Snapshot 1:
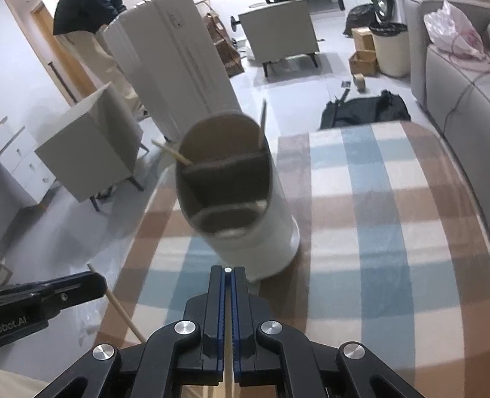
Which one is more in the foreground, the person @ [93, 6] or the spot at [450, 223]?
The spot at [450, 223]

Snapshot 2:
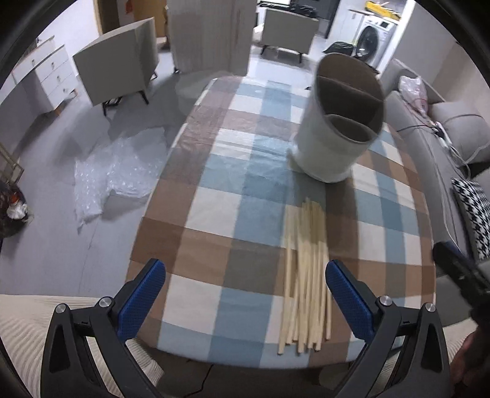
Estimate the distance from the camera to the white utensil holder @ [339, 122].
19.8 cm

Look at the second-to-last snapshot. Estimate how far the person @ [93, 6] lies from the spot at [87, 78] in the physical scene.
234.3 cm

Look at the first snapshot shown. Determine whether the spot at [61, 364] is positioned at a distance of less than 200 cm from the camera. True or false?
True

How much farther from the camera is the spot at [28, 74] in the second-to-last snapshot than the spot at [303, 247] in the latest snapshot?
134.2 cm

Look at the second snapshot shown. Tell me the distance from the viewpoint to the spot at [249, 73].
104.8 cm

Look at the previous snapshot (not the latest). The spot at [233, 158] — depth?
27.5 cm

